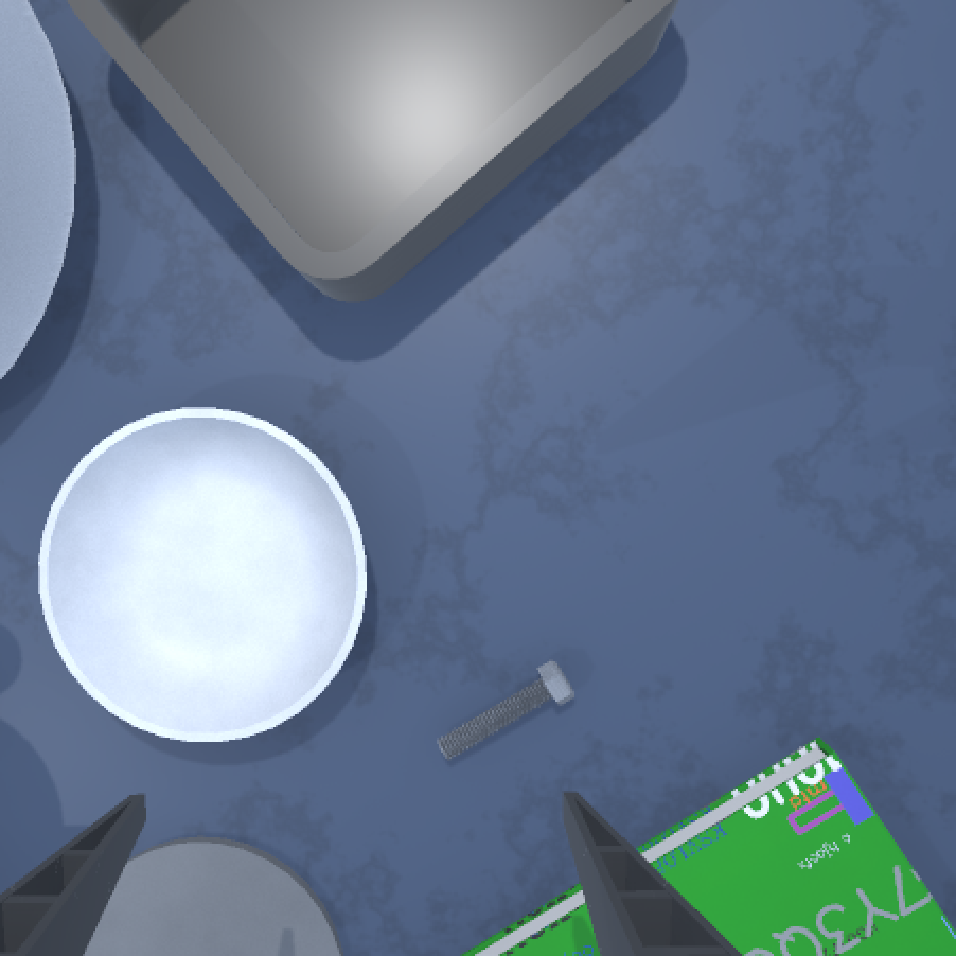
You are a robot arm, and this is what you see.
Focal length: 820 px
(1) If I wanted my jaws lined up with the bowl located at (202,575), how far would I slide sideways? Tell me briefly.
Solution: Approximately 61 millimeters left.
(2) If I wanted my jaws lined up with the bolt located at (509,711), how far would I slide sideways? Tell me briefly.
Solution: Approximately 44 millimeters right.
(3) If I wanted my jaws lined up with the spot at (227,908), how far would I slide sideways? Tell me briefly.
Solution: Approximately 53 millimeters left.
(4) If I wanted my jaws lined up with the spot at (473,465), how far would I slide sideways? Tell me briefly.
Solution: Approximately 32 millimeters right.
